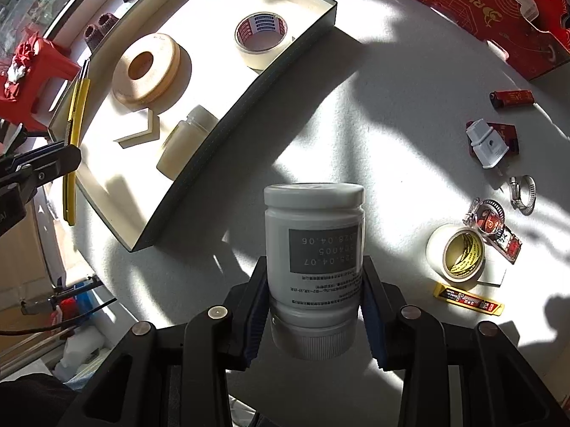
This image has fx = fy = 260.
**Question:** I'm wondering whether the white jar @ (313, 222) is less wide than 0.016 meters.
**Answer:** no

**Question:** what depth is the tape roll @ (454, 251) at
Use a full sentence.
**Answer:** The tape roll @ (454, 251) is at a depth of 0.222 meters.

